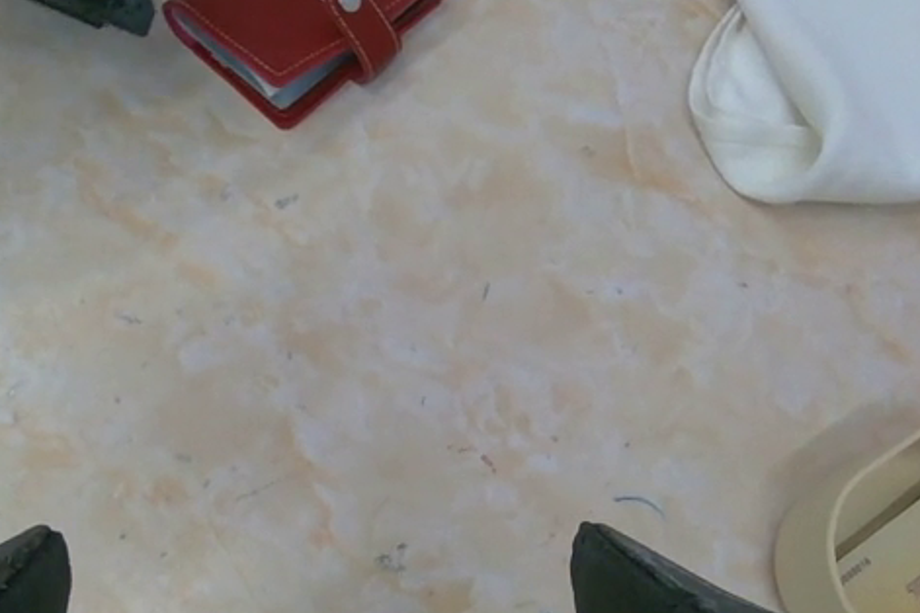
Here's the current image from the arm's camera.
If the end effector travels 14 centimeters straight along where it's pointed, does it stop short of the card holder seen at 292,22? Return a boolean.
true
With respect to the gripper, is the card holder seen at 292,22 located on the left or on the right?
left
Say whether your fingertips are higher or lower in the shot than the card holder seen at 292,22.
lower
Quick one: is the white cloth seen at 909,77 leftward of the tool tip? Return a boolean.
false
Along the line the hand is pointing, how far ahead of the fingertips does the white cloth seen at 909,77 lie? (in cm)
27 centimeters
